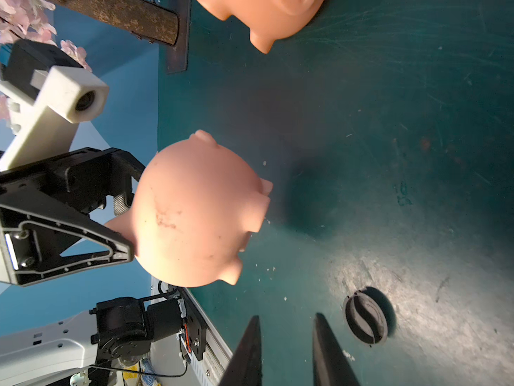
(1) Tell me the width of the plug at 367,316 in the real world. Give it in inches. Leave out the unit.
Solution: 1.5
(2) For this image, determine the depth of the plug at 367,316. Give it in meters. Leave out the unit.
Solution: 0.176
